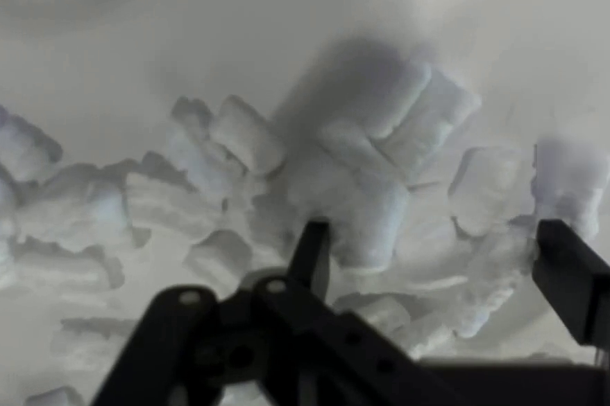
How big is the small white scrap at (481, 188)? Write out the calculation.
True size ≈ 3.0 cm
Edges: (465, 232), (498, 146)
Size in the image = sqrt((498 - 465)^2 + (232 - 146)^2) = 92 px
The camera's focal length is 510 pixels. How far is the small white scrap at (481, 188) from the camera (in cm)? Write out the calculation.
Depth = focal length * true size / size in the image = 510 * 3.0 / 92 = 16.6 cm
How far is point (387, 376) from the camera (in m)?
0.083
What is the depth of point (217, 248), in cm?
16.3
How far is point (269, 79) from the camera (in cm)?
15.0
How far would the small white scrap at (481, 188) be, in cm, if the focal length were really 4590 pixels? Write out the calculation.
Depth = focal length * true size / size in the image = 4590 * 3.0 / 92 = 149.7 cm
